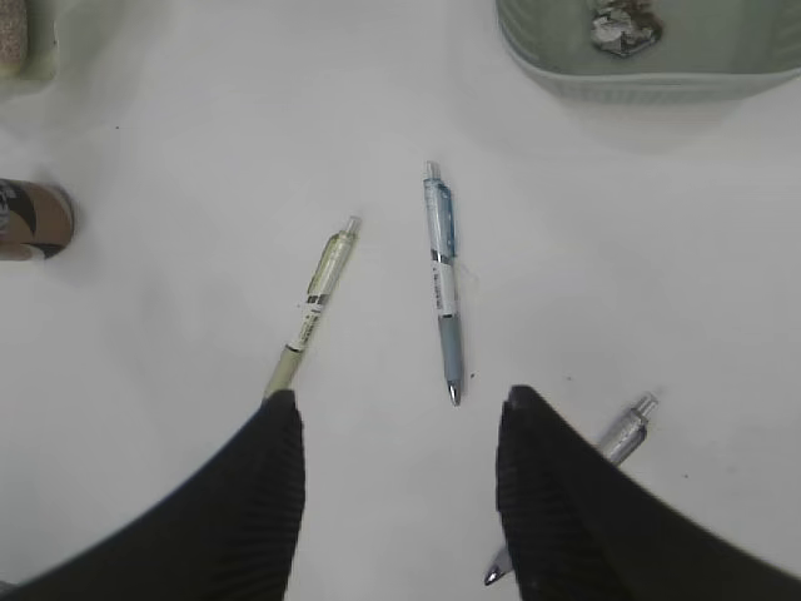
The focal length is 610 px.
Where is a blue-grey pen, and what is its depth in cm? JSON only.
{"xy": [438, 194], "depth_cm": 37.3}
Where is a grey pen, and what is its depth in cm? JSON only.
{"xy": [627, 435], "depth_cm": 34.4}
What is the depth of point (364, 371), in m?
0.398
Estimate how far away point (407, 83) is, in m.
0.385
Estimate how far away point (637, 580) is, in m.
0.061
